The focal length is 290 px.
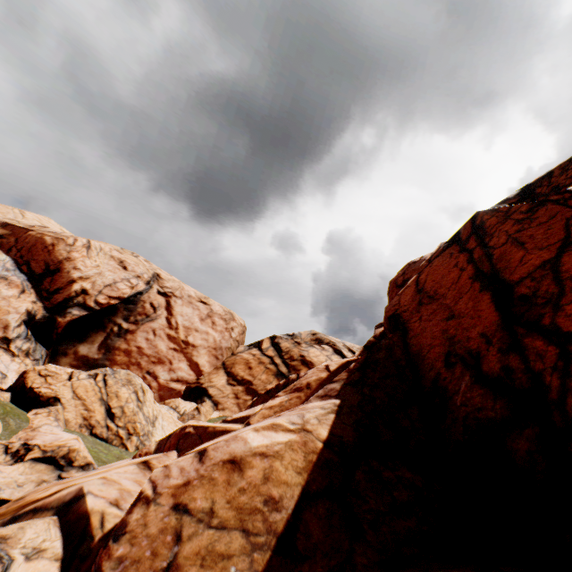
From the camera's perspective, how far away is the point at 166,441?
14.2 meters

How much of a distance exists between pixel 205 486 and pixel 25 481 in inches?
378

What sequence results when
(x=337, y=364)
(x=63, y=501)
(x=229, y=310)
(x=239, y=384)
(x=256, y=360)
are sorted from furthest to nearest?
(x=229, y=310)
(x=256, y=360)
(x=239, y=384)
(x=337, y=364)
(x=63, y=501)

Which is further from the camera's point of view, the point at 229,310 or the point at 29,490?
the point at 229,310

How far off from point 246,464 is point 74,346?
1191 inches

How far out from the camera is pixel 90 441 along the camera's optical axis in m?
16.5

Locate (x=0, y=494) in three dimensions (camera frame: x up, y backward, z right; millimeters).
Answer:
(-7040, -9648, -9633)

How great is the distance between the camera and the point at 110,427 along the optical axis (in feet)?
59.6

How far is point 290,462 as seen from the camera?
695 cm

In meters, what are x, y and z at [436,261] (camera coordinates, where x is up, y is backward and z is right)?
(1.14, -13.31, 7.01)

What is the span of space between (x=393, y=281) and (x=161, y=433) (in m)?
20.0

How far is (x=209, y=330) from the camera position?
38.3 metres

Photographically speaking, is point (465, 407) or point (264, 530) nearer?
point (264, 530)

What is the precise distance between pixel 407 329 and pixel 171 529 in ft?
34.7

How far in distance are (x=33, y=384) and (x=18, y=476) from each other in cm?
945

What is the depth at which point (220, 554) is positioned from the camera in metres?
5.27

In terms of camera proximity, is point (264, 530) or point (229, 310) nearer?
point (264, 530)

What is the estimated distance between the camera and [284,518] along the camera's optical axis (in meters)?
6.05

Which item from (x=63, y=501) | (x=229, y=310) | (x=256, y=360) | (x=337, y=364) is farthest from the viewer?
(x=229, y=310)

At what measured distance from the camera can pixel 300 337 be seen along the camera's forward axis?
46469 millimetres

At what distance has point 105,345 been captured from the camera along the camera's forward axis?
3041 cm

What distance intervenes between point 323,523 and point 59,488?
852 cm

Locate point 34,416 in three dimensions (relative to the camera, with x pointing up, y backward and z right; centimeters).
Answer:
(-724, -1581, -1391)
